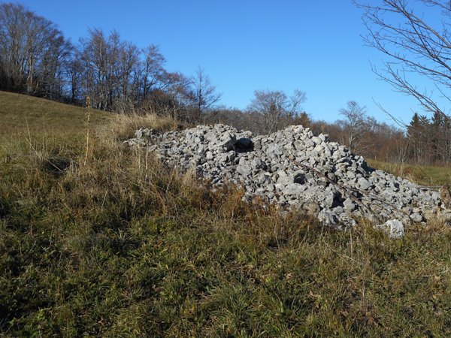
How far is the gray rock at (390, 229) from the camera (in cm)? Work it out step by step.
Opposite edges: (375, 227), (404, 227)
True span ≈ 35.6 cm
Span in the image = 404 − 375 = 29 px
Focal length ≈ 340 px
Distance from the camera = focal length × true span / span in the image = 340 × 35.6 / 29 = 417.4 cm
